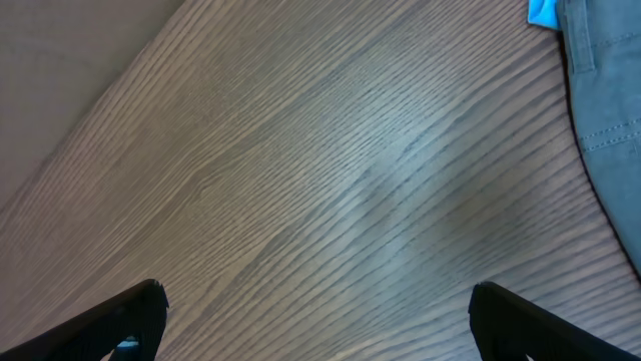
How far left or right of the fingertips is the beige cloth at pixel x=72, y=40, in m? Left by 0.235 metres
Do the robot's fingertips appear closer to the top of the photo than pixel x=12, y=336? Yes
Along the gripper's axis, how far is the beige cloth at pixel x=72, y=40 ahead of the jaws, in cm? About 25.9 centimetres
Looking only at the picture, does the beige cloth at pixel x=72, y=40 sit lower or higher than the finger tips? Higher
